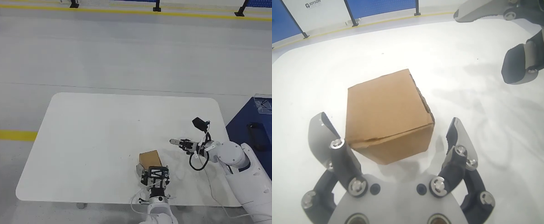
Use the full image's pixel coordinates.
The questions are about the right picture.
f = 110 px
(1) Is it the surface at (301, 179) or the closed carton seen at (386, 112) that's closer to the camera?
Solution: the closed carton seen at (386, 112)
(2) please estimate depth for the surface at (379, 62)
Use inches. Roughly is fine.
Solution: 12in
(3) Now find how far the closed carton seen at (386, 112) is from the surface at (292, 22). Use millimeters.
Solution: 4292mm
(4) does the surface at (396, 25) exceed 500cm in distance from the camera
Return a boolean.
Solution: false
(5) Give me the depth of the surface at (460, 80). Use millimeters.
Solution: 236mm
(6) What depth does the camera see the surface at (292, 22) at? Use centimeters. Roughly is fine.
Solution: 229cm
